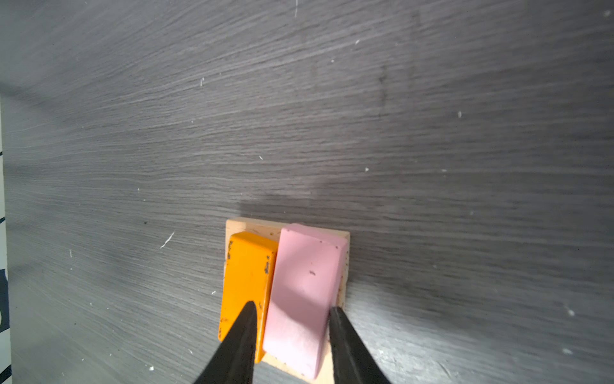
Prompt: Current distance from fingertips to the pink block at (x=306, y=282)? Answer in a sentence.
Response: The separation between the fingertips and the pink block at (x=306, y=282) measures 0.015 m.

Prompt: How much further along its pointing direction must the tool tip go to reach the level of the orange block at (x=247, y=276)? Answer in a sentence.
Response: The forward offset of the orange block at (x=247, y=276) from the gripper's fingertips along the gripper's axis is 0.020 m.

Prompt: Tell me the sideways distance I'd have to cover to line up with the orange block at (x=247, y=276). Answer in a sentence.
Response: Taken left-right from the claw, the orange block at (x=247, y=276) is located 0.023 m left.

